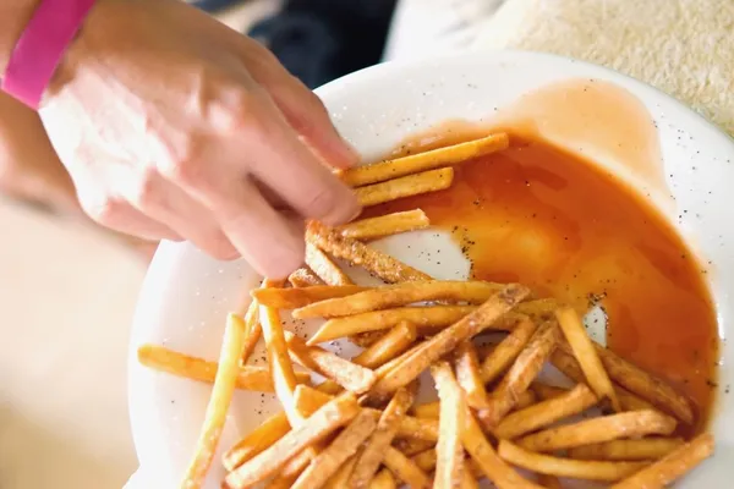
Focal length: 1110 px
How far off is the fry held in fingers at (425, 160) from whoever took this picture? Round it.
Roughly 18 inches.
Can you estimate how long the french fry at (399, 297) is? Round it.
Around 3 inches long.
